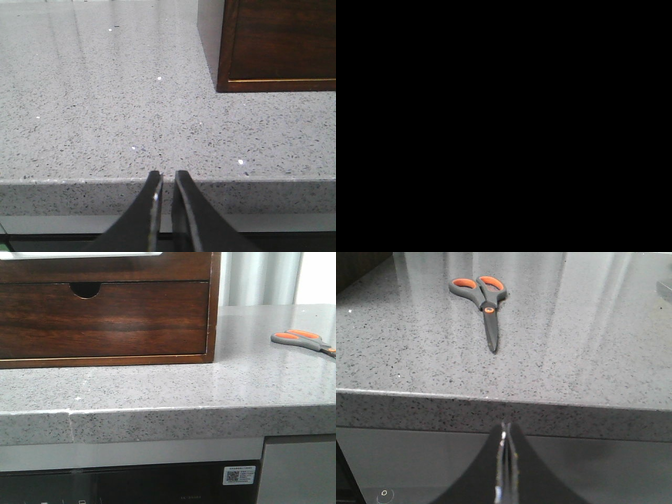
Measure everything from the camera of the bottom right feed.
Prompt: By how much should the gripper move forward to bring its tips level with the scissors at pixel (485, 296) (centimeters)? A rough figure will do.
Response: 25 centimeters

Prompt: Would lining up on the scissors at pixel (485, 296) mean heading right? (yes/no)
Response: No

